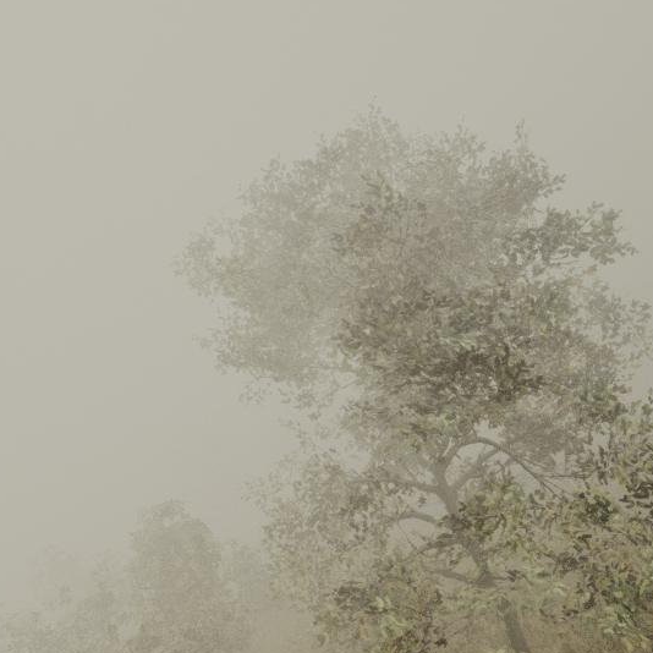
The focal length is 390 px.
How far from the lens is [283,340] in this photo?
13.7 meters

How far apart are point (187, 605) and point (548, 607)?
1377cm

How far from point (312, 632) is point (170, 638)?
16.8 feet

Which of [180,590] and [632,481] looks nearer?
[632,481]

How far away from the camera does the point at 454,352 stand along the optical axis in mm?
7916

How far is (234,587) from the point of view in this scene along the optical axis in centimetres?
2716

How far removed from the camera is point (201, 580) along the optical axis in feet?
53.3

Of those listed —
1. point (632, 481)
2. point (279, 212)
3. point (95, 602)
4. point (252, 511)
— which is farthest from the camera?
point (252, 511)

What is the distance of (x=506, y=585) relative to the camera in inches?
591

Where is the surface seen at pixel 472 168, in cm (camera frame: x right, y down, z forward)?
(461, -496, 1239)

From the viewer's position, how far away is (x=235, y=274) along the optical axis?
10129mm

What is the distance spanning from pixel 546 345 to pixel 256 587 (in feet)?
66.0

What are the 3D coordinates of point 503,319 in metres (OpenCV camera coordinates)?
(4.98, -0.19, 10.85)

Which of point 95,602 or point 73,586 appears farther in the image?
point 73,586

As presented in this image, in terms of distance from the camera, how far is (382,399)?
32.3 feet

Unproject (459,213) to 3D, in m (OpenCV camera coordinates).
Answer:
(3.28, -2.78, 9.67)

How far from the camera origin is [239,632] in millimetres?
15711

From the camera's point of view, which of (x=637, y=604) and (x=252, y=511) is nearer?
(x=637, y=604)

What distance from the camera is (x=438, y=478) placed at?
12.3 meters

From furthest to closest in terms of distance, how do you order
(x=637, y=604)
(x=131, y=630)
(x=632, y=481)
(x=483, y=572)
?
(x=131, y=630) → (x=483, y=572) → (x=637, y=604) → (x=632, y=481)

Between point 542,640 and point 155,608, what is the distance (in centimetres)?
1280

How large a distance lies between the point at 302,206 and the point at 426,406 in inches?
261
